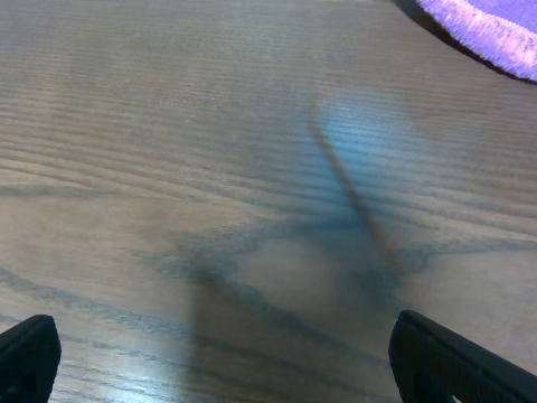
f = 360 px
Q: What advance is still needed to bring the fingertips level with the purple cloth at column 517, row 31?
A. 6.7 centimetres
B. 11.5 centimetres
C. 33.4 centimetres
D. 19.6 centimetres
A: D
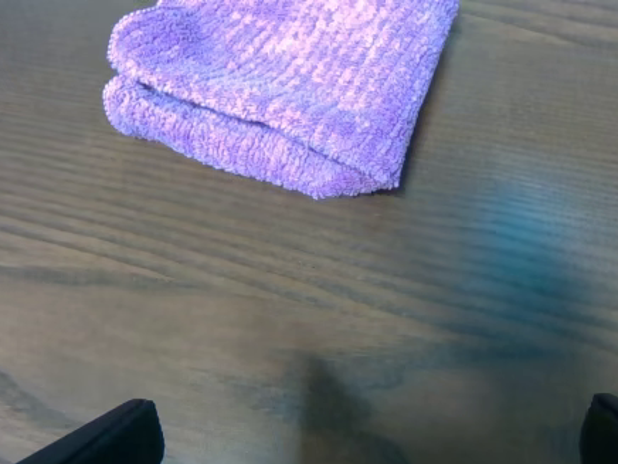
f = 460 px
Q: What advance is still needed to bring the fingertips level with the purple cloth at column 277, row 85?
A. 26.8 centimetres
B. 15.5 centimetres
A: B
